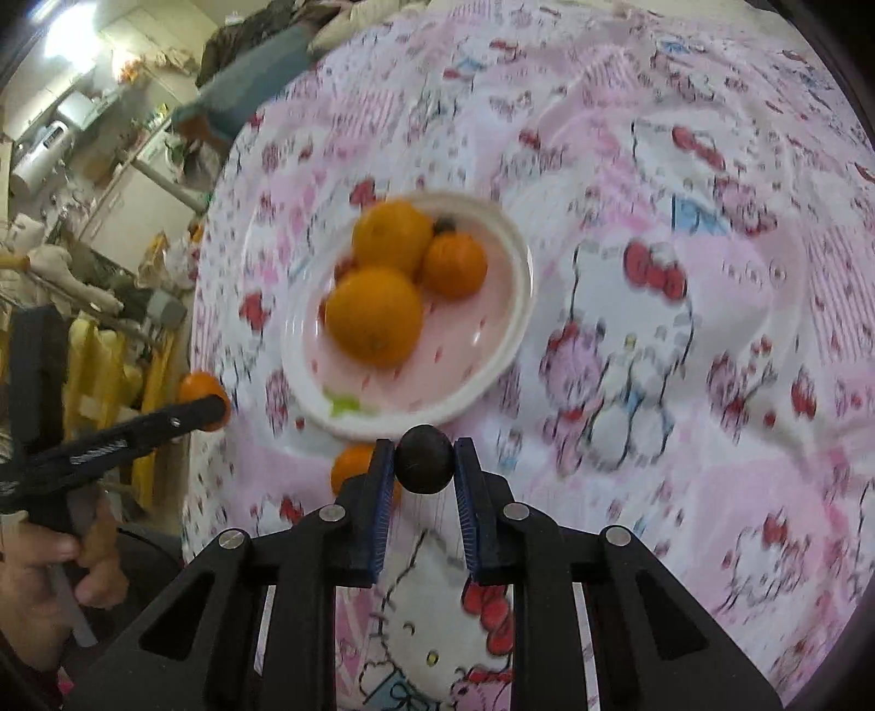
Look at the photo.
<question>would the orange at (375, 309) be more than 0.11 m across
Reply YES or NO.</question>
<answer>NO</answer>
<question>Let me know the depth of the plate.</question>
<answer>It's 0.218 m away.</answer>
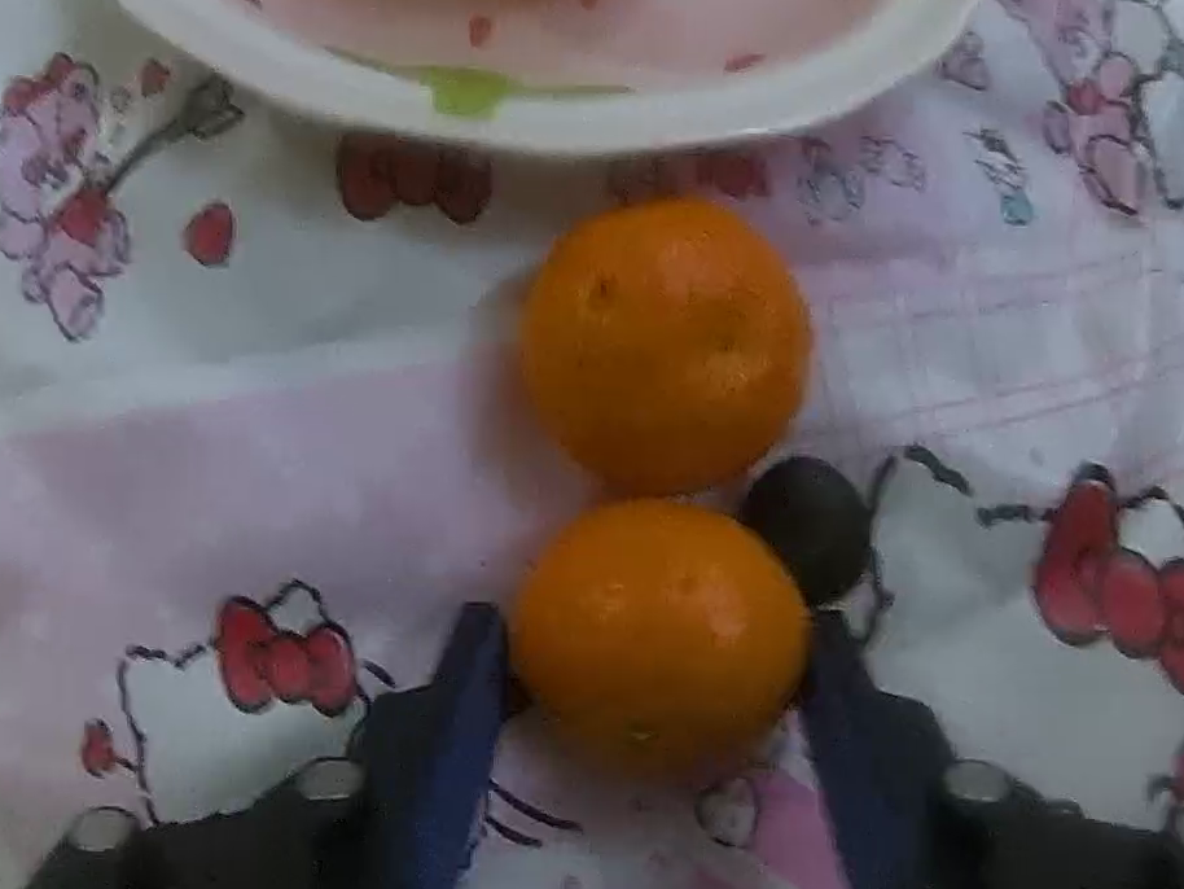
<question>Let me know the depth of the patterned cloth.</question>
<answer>It's 0.105 m away.</answer>
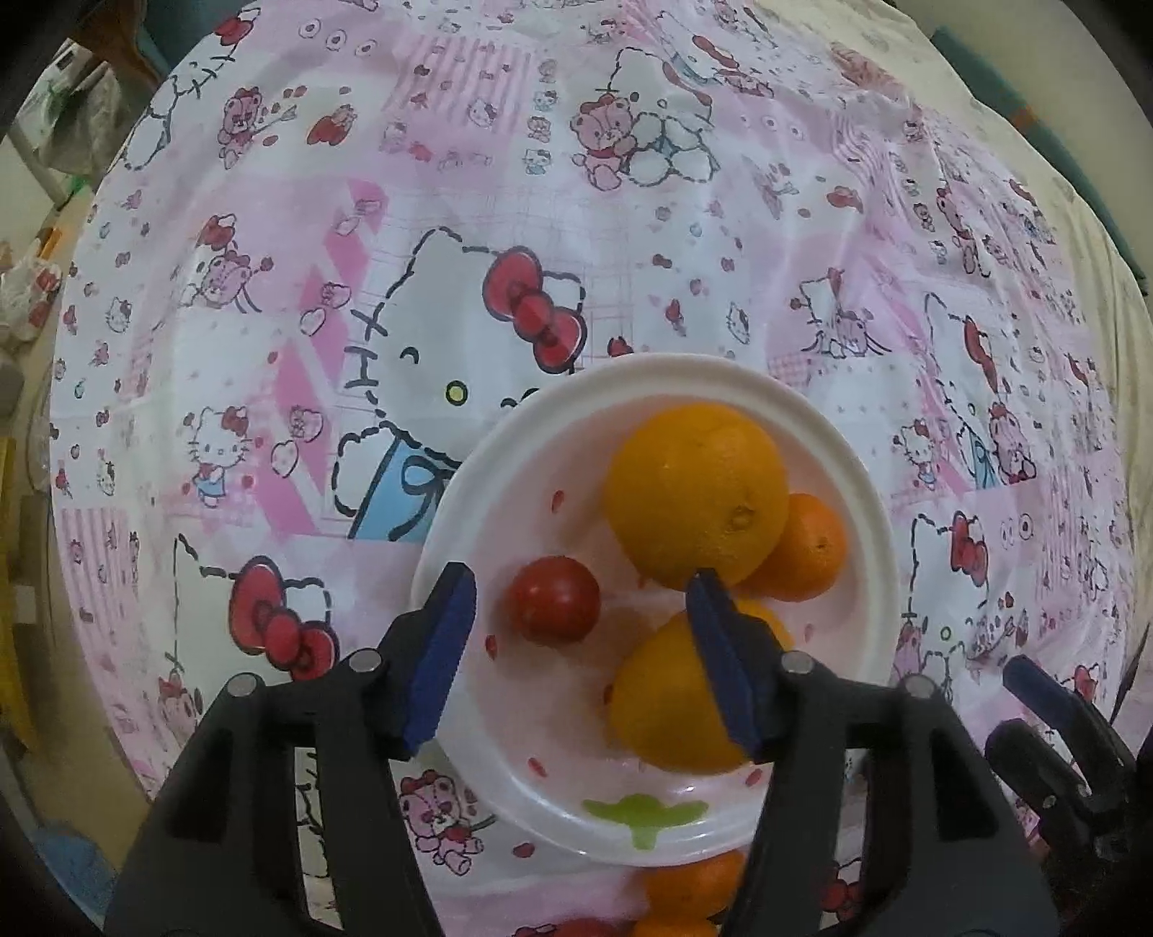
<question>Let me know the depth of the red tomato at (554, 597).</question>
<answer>It's 0.133 m away.</answer>
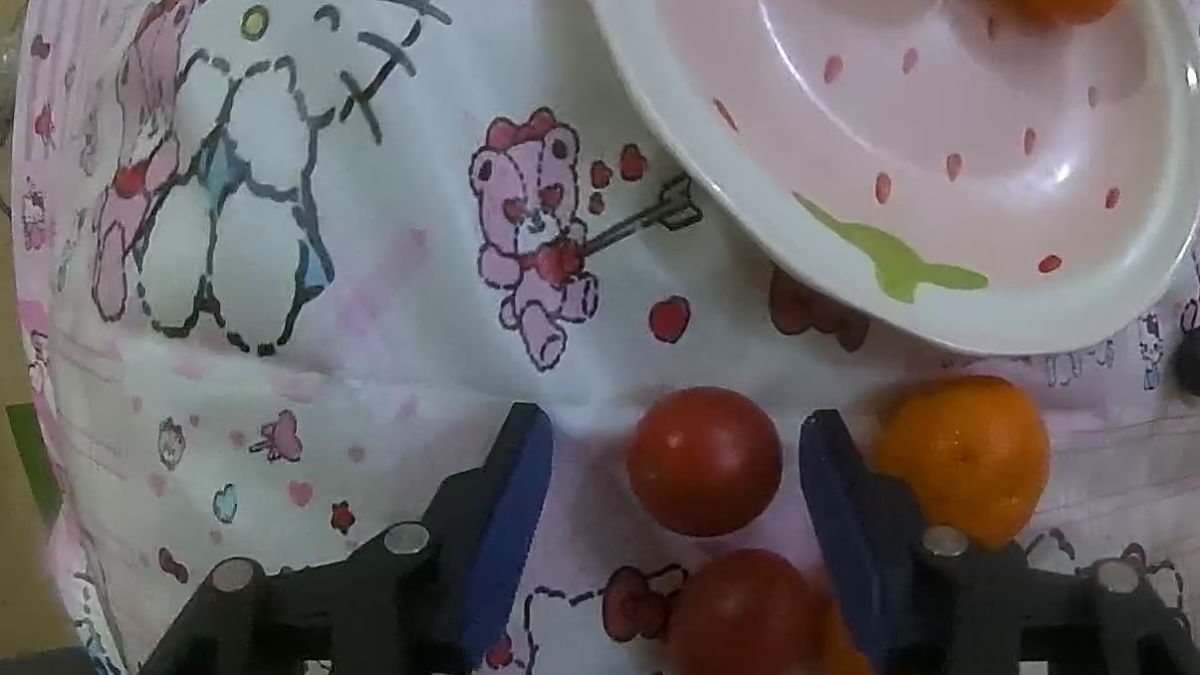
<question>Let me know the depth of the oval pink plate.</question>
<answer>It's 0.151 m away.</answer>
